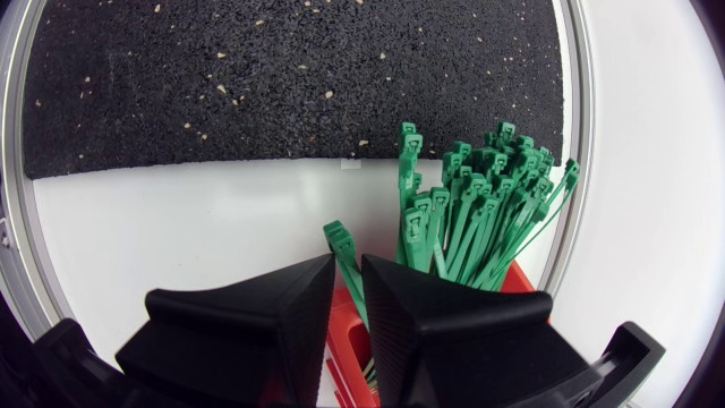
<question>Tell me the distance between the camera and point 181,155. Answer in mm.</question>
<answer>About 125mm.</answer>
<question>Tell me the distance between the camera and point 351,48. Answer in mm.</question>
<answer>About 146mm.</answer>
<question>Tell me the distance between the camera and point 316,189. Answer in mm.</question>
<answer>About 173mm.</answer>
<question>Tell me the distance between the camera and point 387,92. Answer in mm.</question>
<answer>About 163mm.</answer>
